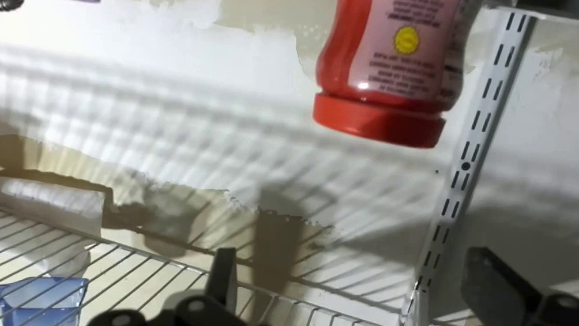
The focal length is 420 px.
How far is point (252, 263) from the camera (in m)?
0.565
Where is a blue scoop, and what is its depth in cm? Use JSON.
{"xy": [44, 313], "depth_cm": 44.7}
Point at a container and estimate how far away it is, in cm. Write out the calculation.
Location: (390, 65)
Edge pixels: (325, 43), (462, 76)
Apparent size = sqrt((462 - 325)**2 + (76 - 43)**2) = 141 px
True size ~ 6.3 cm
Distance from the camera = focal length * true size / apparent size = 420 * 6.3 / 141 = 18.8 cm
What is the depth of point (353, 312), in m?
0.539
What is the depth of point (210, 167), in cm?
55.0
